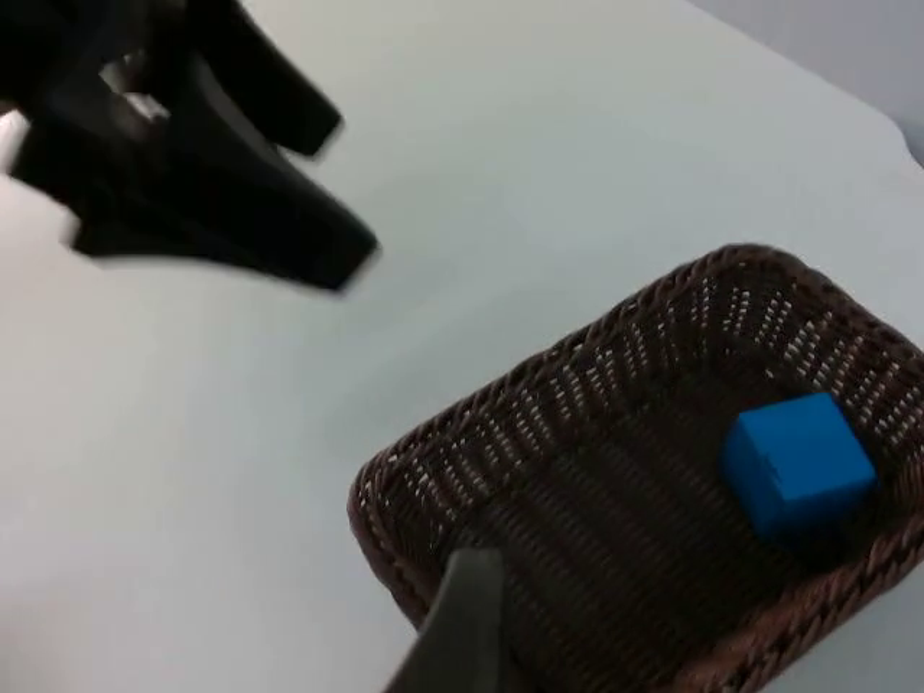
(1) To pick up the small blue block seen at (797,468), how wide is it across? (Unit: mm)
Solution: Roughly 67 millimetres.
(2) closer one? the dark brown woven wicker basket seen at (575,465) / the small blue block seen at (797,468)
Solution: The small blue block.
